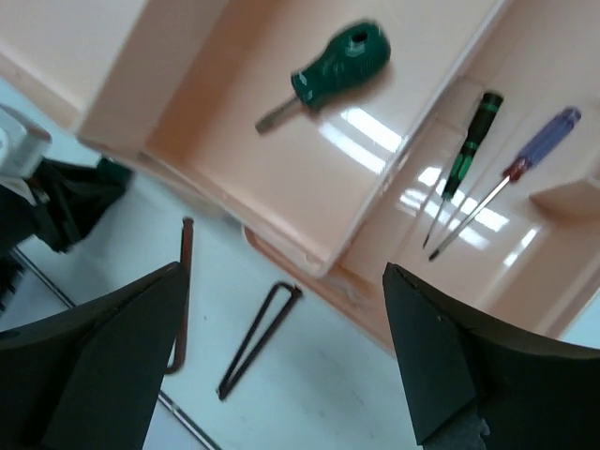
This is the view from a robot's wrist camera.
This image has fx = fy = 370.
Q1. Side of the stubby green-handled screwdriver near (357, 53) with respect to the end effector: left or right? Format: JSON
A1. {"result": "right"}

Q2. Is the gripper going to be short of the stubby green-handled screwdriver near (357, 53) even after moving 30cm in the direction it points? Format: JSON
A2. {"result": false}

